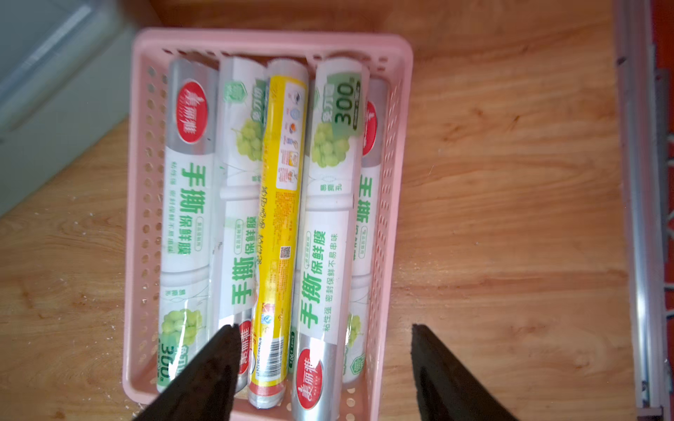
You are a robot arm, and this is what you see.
How far apart are the jaw tips and the pink basket at [384, 51]?

8.2 in

